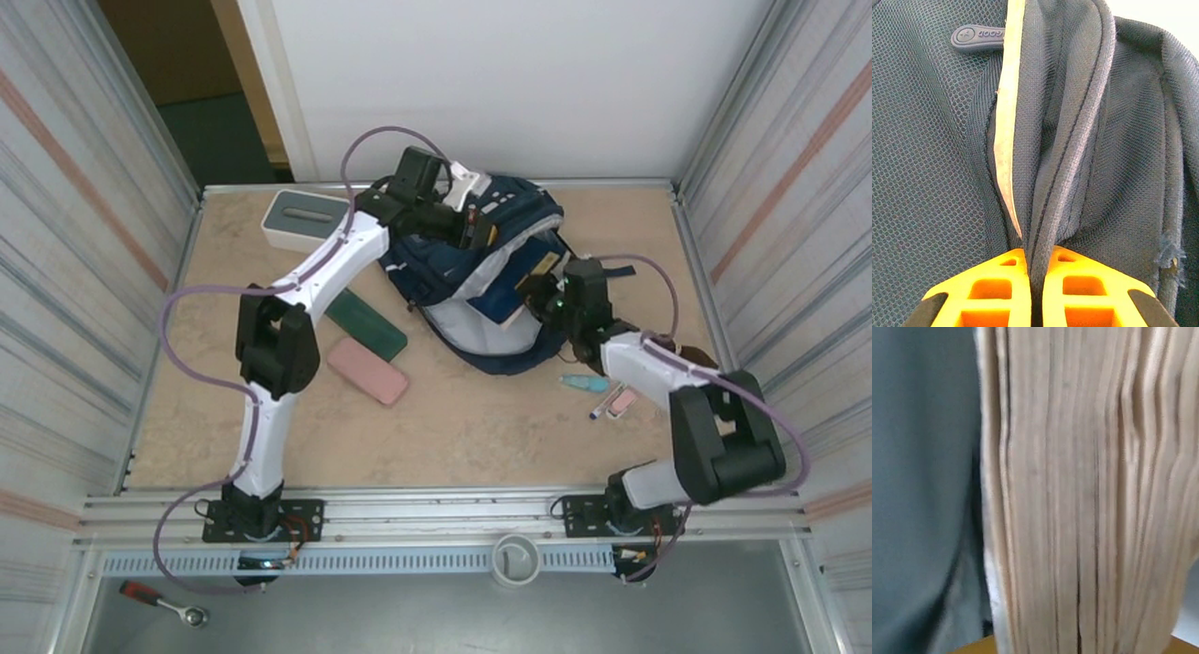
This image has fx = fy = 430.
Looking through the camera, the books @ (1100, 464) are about 55 mm away.
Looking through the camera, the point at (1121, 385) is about 54 mm away.
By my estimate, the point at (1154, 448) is 55 mm from the camera.
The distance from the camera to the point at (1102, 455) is 54 mm.
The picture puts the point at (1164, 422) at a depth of 55 mm.
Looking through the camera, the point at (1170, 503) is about 56 mm away.
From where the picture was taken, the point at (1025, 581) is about 57 mm away.
